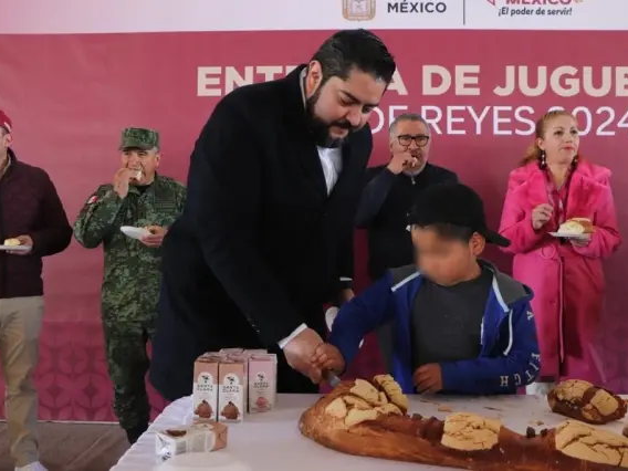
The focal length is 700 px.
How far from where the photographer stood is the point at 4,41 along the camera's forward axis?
355cm

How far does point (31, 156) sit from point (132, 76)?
0.66 m

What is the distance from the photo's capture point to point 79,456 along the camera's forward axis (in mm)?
3153

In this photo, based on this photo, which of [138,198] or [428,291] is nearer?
[428,291]

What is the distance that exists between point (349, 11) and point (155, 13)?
3.22 ft

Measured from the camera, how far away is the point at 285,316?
5.24 ft

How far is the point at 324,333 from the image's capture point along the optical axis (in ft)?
6.64

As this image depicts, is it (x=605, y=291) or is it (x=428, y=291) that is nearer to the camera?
(x=428, y=291)

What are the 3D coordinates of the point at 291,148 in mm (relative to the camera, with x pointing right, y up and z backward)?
(-55, 212, -1703)

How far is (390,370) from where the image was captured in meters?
2.10

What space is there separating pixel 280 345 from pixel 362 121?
0.56 meters

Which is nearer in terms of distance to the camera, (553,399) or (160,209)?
(553,399)

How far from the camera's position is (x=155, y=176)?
3.24m

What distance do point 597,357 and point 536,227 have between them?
0.75 m

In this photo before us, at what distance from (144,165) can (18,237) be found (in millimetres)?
624

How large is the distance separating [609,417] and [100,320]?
109 inches

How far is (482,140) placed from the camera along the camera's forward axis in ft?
11.2

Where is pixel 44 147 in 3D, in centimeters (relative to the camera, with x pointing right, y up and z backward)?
(-138, 45, -358)

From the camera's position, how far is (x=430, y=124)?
3457 millimetres

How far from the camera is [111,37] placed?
3.53 meters

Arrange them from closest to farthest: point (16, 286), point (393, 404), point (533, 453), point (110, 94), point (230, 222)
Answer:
point (533, 453), point (393, 404), point (230, 222), point (16, 286), point (110, 94)

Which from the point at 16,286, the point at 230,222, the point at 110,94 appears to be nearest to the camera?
the point at 230,222

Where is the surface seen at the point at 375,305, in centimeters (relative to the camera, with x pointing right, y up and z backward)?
(17, -19, -188)
